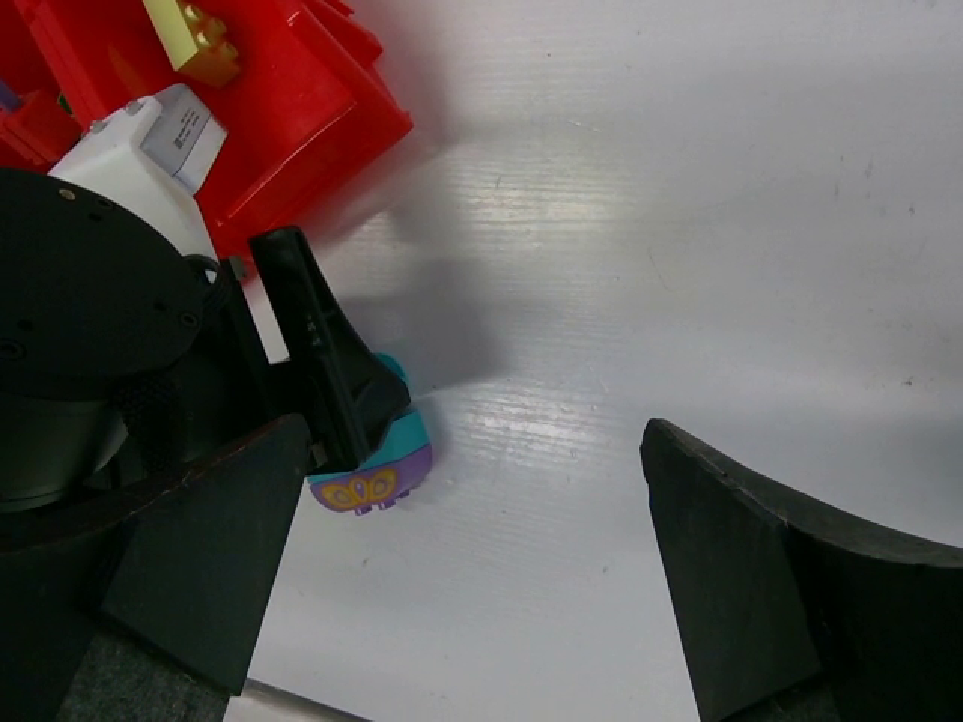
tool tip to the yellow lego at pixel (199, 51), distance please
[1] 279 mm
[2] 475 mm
1
